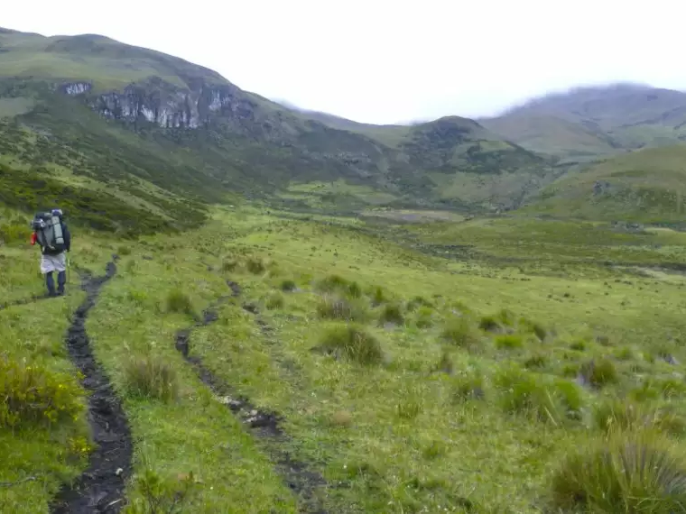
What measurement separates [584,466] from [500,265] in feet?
214

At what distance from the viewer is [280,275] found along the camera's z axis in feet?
94.4

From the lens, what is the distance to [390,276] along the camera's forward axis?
44097mm

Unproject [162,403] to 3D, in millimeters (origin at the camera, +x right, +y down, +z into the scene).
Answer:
(-3220, 2612, 9122)

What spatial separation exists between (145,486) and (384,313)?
48.0 ft

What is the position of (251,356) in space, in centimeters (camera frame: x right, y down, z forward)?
(-232, 253, 1300)

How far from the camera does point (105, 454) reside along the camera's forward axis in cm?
735

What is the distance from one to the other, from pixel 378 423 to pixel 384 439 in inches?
28.1

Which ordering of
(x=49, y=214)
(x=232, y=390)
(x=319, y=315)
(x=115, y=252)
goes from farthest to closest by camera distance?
(x=115, y=252)
(x=319, y=315)
(x=49, y=214)
(x=232, y=390)

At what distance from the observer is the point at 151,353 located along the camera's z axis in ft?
39.3

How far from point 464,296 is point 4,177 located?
41.0 metres

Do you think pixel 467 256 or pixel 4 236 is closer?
pixel 4 236

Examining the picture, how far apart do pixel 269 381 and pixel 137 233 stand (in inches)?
1422

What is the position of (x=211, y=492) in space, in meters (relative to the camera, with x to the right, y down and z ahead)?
(-1.68, 3.02, 6.55)

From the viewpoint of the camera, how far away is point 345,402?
35.2 feet

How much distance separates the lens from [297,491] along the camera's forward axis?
23.9 feet

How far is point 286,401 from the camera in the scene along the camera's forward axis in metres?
10.5

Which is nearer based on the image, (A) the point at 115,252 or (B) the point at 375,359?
(B) the point at 375,359

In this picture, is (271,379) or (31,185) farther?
(31,185)

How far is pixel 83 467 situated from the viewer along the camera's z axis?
690 cm

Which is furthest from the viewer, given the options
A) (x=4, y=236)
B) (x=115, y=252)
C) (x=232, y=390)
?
(x=115, y=252)

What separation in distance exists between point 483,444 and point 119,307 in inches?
461

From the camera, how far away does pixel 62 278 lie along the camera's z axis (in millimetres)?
16383
